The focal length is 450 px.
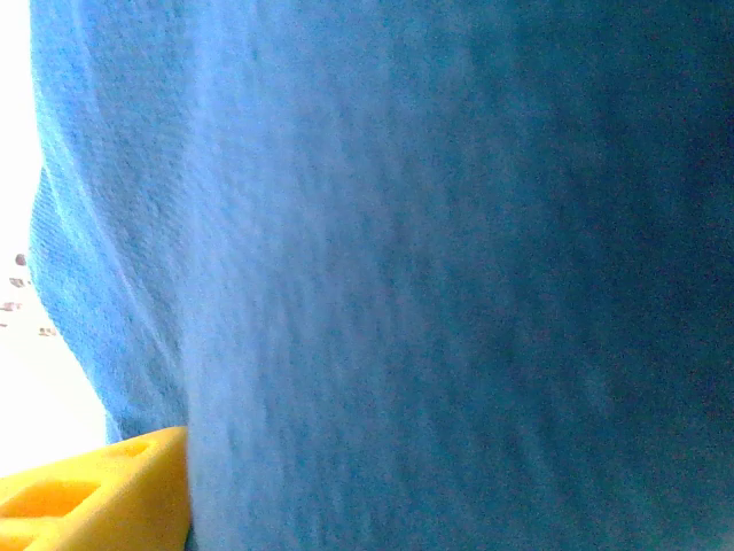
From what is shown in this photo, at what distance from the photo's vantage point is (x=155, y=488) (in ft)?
0.25

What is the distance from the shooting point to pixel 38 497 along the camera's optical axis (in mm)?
70

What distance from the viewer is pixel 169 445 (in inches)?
3.25

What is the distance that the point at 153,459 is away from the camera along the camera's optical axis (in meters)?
0.08

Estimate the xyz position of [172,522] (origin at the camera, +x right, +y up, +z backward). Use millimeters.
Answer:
(-35, -44, -81)

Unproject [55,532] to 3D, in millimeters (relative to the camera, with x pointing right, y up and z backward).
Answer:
(-40, -32, -57)

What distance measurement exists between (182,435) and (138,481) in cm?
1.5

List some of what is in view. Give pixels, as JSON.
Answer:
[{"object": "blue pants", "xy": [436, 277]}]

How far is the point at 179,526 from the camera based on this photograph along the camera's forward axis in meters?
0.08

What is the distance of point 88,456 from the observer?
0.08 meters

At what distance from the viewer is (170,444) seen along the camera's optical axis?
0.08m

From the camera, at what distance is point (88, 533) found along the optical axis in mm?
60
